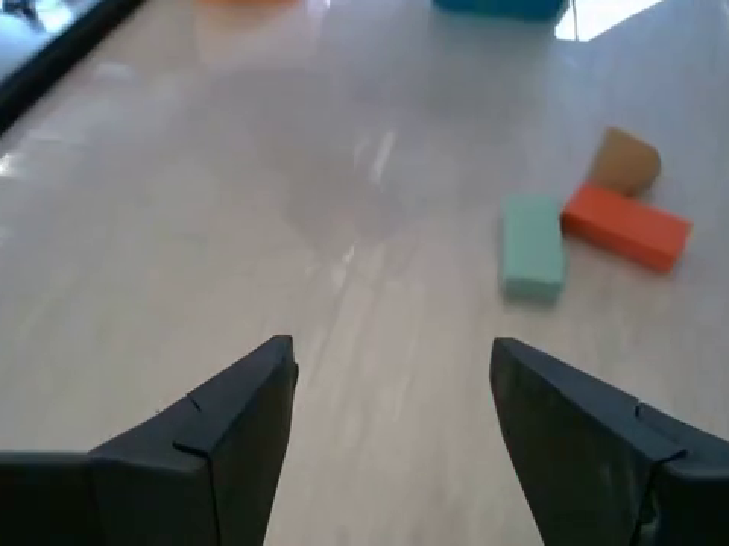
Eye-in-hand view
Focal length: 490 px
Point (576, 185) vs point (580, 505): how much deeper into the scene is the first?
The gap is 23.6 centimetres.
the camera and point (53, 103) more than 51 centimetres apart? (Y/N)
N.
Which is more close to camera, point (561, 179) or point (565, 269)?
It's point (565, 269).
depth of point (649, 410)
Somewhere near 7.3 centimetres.
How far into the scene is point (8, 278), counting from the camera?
Its depth is about 27.7 centimetres.
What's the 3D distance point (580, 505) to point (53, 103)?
It's about 45.0 centimetres.
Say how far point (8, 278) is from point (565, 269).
Approximately 31.3 centimetres.
